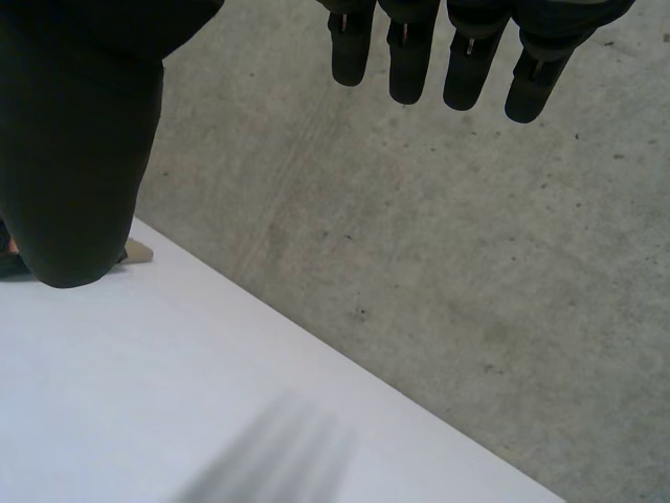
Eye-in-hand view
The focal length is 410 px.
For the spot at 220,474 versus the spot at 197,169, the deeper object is the spot at 197,169.
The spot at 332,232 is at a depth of 0.654 meters.
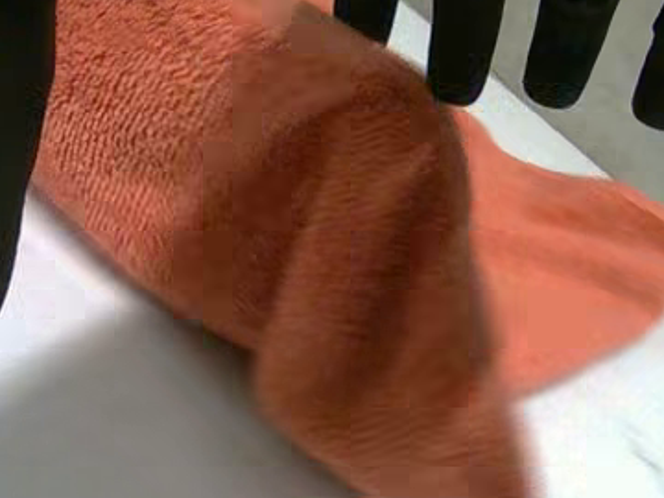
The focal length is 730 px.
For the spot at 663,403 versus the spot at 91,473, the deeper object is the spot at 663,403.
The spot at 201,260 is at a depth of 0.201 meters.
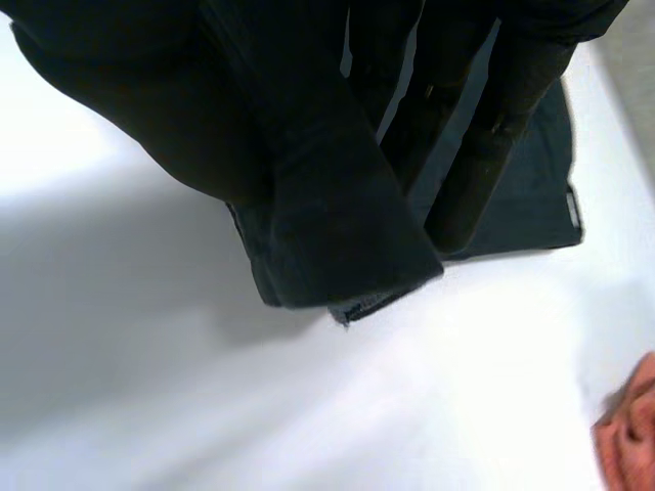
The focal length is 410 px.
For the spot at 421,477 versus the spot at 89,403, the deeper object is the spot at 421,477.
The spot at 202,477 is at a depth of 0.165 meters.
